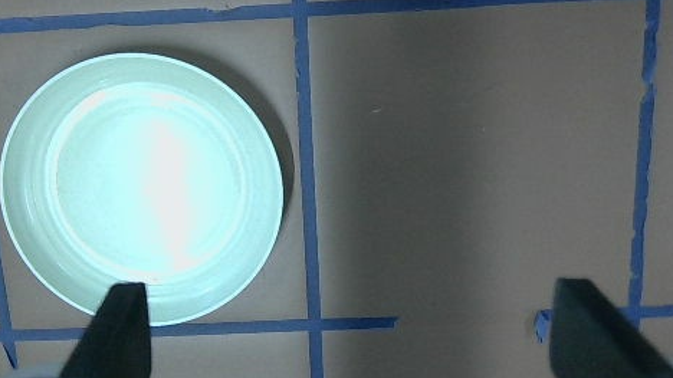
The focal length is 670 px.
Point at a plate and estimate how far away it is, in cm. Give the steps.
Position in the image: (140, 167)
Opposite edges: (0, 162), (280, 212)
Size in pixels = sqrt((280 - 0)**2 + (212 - 162)**2) = 284 px
Actual size ~ 19.7 cm
Distance = focal length * actual size / size in pixels = 670 * 19.7 / 284 = 46.5 cm
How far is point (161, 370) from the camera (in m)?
0.522
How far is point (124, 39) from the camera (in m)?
0.465
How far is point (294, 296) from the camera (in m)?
0.505
